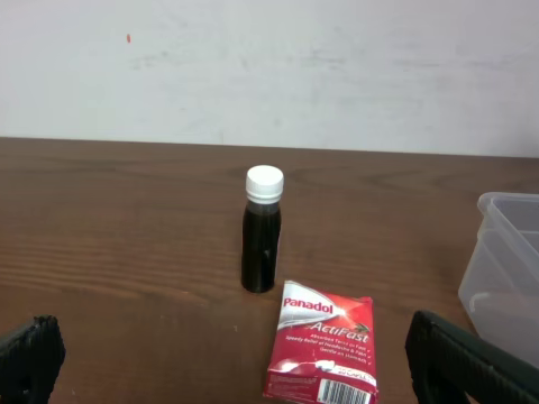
**Question:** What move in the plane normal to the approach direction makes the tool tip face the red Panadol packet head-on? Round it.
**Answer:** 6 cm to the right; 13 cm down

**Question:** What's the along-axis gap between the gripper tips and the red Panadol packet? Round it.
**Answer:** Around 9 cm

**Question:** Tell me the sideways offset of the container at x=521, y=286 relative to the end effector. Round it.
**Answer:** 20 cm to the right

